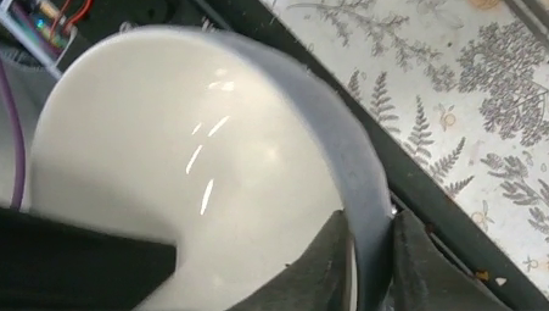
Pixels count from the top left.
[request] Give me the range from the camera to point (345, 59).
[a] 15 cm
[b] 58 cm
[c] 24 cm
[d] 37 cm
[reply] [d] 37 cm
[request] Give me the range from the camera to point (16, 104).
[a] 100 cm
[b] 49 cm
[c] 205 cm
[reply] [b] 49 cm
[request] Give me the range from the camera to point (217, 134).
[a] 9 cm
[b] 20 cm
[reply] [b] 20 cm
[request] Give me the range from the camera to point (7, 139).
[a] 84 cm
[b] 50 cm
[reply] [b] 50 cm
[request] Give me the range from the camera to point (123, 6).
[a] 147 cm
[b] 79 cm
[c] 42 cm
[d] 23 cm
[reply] [c] 42 cm
